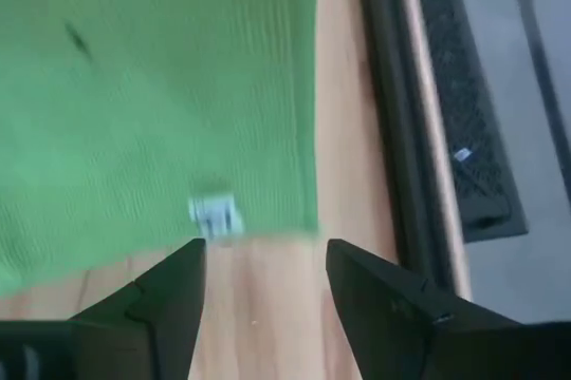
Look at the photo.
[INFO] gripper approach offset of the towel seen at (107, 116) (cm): 8.2
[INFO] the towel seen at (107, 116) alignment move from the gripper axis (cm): left: 7.6 and up: 3.0
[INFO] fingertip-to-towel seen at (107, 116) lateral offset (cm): left: 7.6
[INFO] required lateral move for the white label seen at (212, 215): left
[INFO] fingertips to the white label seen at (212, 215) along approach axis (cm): 6.8
